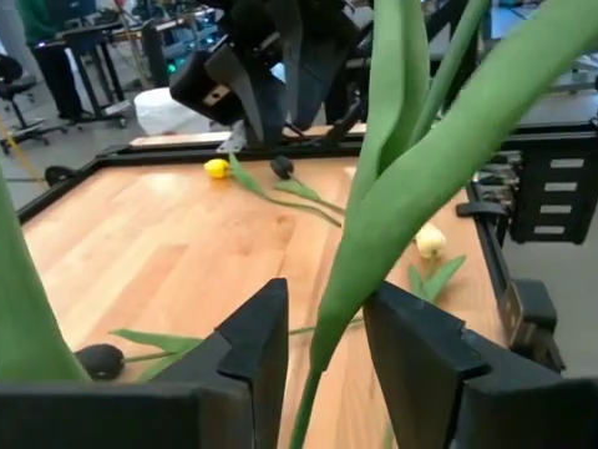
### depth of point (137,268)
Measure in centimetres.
52.6 cm

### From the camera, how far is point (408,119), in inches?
4.0 in

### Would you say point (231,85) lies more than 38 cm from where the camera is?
no

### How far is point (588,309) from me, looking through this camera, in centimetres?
147.7 cm

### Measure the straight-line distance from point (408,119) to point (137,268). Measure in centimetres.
49.4 cm

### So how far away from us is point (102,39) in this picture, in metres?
4.561 m

